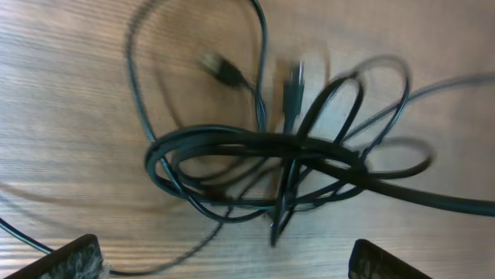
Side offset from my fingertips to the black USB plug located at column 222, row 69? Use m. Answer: left 0.004 m
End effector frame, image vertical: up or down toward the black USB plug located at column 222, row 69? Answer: up
